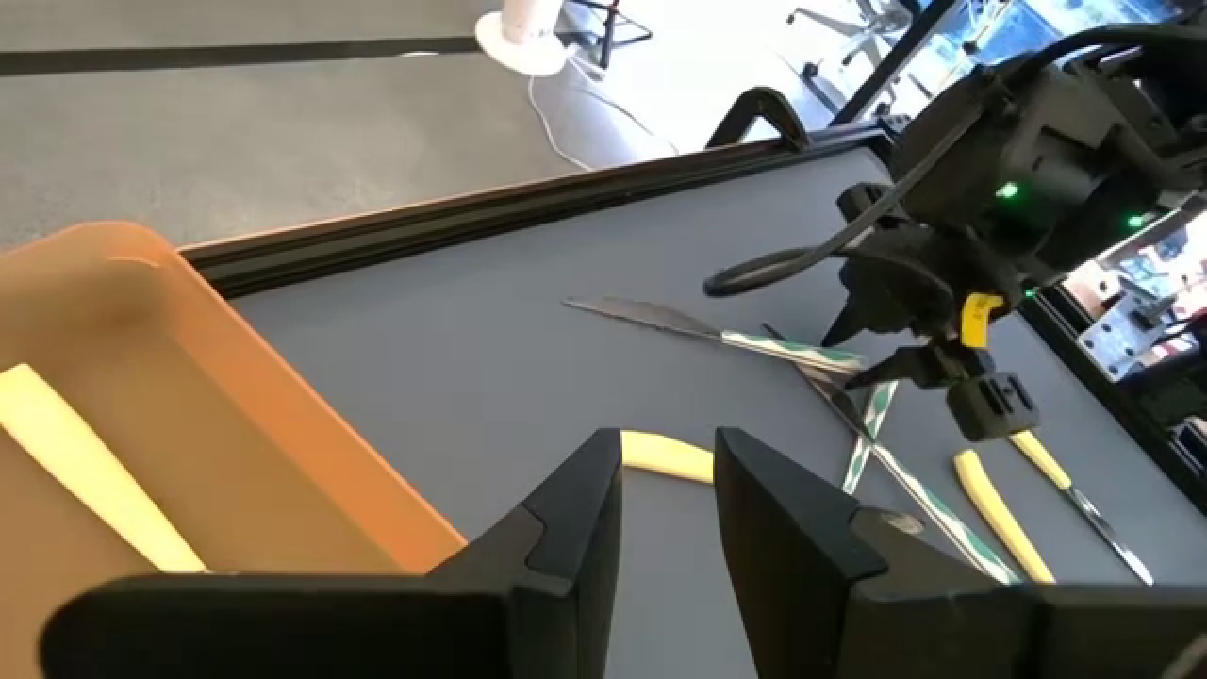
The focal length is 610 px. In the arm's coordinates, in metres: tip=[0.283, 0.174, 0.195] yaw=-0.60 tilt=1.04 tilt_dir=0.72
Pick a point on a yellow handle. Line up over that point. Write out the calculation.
Yellow handle: at (974, 480)
Spot straight below the gripper: (449, 649)
Gap right in the image ≈ 0.345 m
Gap up in the image ≈ 0.130 m
Image right, in the arm's axes = (cos(yaw), sin(yaw)) = (cos(-0.60), sin(-0.60)) = (0.825, -0.565)
Image up, in the arm's axes = (-sin(yaw), cos(yaw)) = (0.565, 0.825)
Move = gap right × image right + gap up × image up = 0.345 × (0.825, -0.565) + 0.130 × (0.565, 0.825) = (0.358, -0.088) m
Target = tip + move = (0.283, 0.174) + (0.358, -0.088) = (0.641, 0.086) m
Length of the move = √(0.358² + (-0.088)²) = 0.369 m
Already lined up (within 0.02 m)? 0.369 ≥ 0.02, so no
